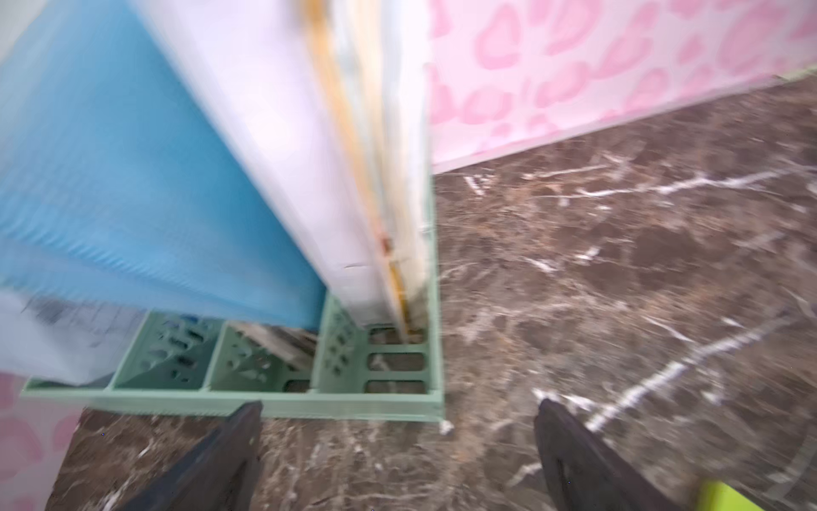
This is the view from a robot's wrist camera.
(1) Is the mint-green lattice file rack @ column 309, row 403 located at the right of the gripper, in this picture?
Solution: Nope
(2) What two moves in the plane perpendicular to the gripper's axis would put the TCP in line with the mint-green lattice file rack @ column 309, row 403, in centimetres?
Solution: 6.1 to the left, then 8.4 down
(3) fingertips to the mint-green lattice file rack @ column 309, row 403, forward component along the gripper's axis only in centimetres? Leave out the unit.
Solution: 6.9
